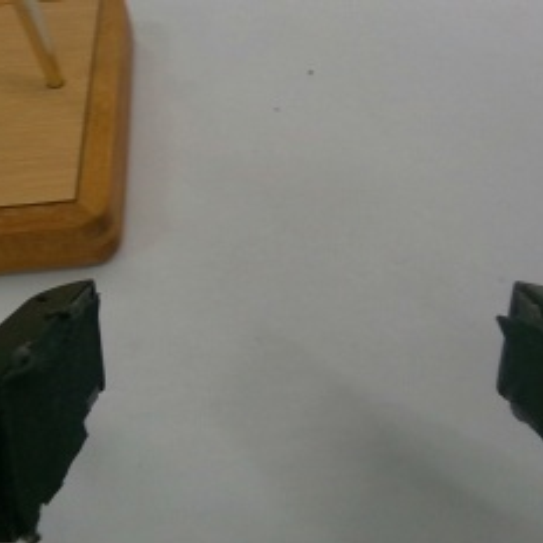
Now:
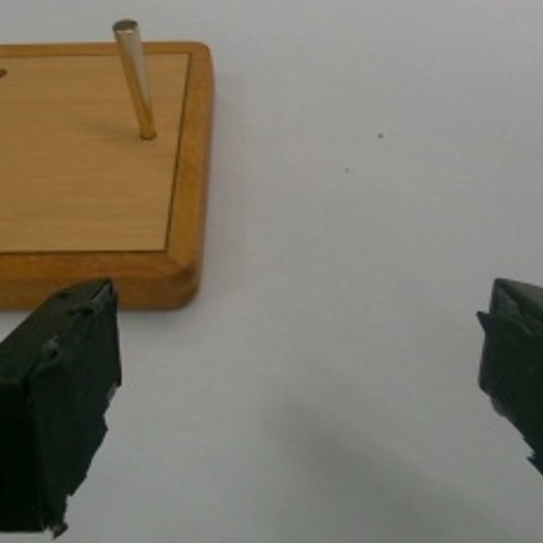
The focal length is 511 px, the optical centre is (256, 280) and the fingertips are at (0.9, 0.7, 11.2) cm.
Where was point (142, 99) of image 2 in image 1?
[44, 48]
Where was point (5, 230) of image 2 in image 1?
out of view
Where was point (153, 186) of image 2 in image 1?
[61, 134]
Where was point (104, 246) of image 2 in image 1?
[8, 201]
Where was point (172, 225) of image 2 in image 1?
[82, 174]
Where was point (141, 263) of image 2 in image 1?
[50, 215]
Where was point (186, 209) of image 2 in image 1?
[97, 156]
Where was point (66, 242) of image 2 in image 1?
out of view
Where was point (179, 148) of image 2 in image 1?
[89, 94]
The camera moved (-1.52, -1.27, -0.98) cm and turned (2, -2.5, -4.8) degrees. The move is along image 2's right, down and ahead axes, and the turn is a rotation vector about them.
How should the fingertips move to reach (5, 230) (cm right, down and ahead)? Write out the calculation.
Same point in image 1: out of view, so can't triangulate
Depth ≈ 16.2 cm
Right of the camera = (x - centre x) × depth / focal length = (5 - 256) × 16.2 / 511 = -8.0 cm
Down from the camera = (y - centre y) × depth / focal length = (230 - 280) × 16.2 / 511 = -1.6 cm
Offset = (right, down, depth) - fingertips = (-8.0, -1.6, 16.2) - (0.9, 0.7, 11.2) = (-8.9, -2.3, 5.0) cm
Between the fingers? no
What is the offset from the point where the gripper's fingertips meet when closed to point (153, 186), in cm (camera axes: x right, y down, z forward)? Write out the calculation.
Same point in image 1: (61, 134)
Lens distortion: small
With the camera's turn undone = (61, 134) rotated by (-2, 2.5, 4.8) degrees = (100, 141)
Parallax in x = 100 - 153 = -53 px
Pixels from centre = 100 - 256 = -156 px
Depth = (focal length × move right - pixels from centre × move ahead) / parallax = (511 × (-1.52) - (-156) × (-0.98)) / (-53) = (-776.72 - 152.88) / (-53) = -929.6 / (-53) = 17.5 cm
Right of the camera = (x - centre x) × depth / focal length = (153 - 256) × 17.5 / 511 = -3.5 cm
Down from the camera = (y - centre y) × depth / focal length = (186 - 280) × 17.5 / 511 = -3.2 cm
Offset = (right, down, depth) - fingertips = (-3.5, -3.2, 17.5) - (0.9, 0.7, 11.2) = (-4.4, -3.9, 6.3) cm
Between the fingers? no
